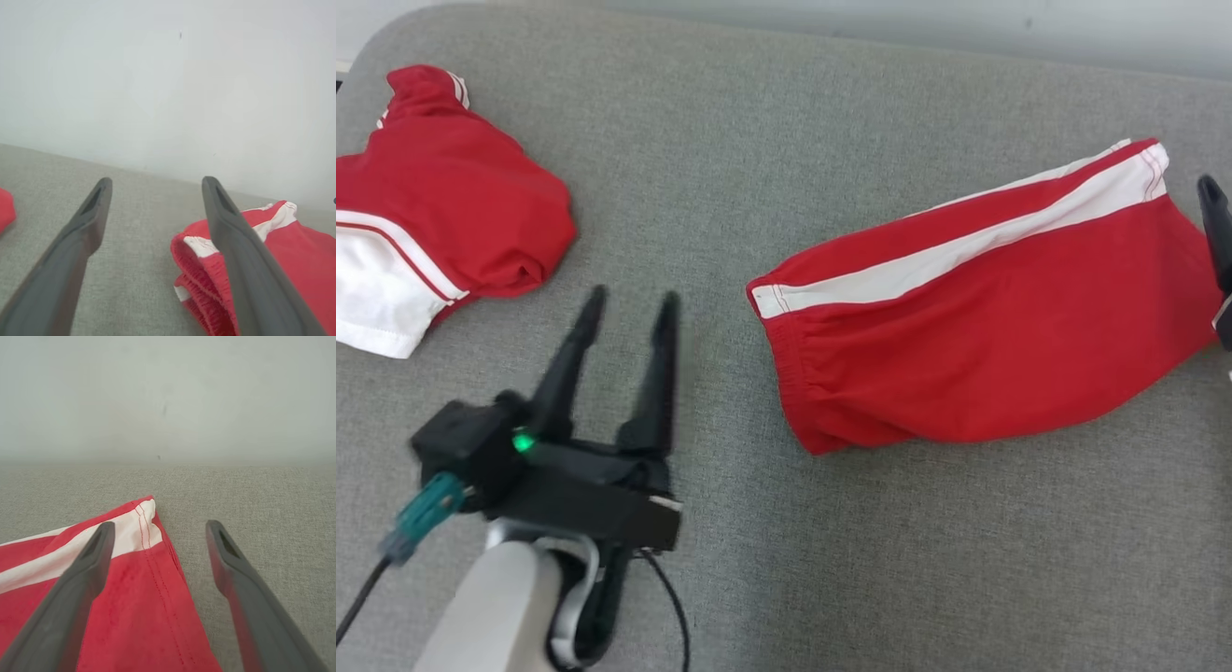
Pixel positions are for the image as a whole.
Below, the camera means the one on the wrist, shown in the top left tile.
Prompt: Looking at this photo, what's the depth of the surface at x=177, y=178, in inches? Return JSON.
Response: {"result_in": 24.1}

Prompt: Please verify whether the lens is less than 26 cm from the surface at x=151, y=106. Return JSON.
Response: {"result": false}

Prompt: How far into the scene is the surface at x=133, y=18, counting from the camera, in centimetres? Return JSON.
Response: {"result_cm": 44.5}

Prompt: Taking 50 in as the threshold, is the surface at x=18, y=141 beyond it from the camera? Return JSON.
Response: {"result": false}

